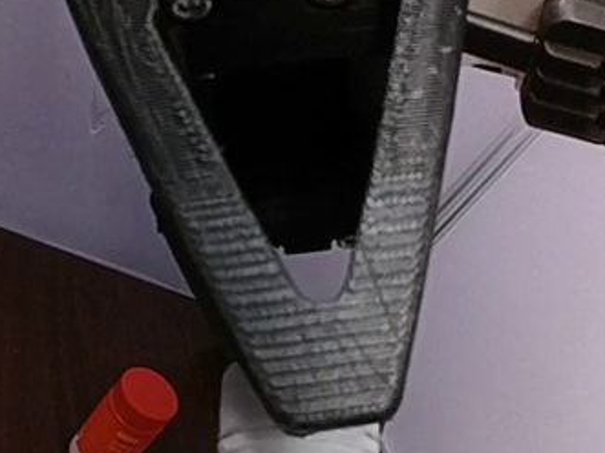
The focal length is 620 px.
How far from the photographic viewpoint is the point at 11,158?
0.670 m

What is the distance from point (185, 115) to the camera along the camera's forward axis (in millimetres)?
80

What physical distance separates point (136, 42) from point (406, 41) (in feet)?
0.123

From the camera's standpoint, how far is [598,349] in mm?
689

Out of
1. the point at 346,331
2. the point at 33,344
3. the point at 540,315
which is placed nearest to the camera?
the point at 346,331

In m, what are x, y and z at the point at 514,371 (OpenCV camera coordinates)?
(0.278, 0.186, 0.763)

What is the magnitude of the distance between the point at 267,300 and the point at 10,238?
2.164ft

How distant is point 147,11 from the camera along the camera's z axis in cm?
8.3

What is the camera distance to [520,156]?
0.891 metres

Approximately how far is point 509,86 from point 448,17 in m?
0.832

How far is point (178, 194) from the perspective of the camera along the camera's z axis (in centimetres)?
7.8

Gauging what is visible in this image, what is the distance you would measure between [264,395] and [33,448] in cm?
48.1

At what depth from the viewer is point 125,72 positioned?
0.266 feet

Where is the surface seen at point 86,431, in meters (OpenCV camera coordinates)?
(-0.177, 0.166, 0.466)

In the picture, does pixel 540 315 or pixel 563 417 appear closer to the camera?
pixel 563 417

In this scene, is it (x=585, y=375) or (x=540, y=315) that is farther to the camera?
(x=540, y=315)

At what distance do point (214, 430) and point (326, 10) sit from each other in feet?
1.991

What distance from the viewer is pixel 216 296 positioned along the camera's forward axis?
0.243 ft

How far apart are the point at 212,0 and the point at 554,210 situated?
0.810 metres

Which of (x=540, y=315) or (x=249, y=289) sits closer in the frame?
(x=249, y=289)

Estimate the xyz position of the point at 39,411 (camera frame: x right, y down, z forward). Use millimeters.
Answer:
(-233, 161, 497)

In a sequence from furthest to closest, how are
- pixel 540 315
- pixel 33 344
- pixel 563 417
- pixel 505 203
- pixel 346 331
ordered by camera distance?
pixel 505 203
pixel 540 315
pixel 563 417
pixel 33 344
pixel 346 331

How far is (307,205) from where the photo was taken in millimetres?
136
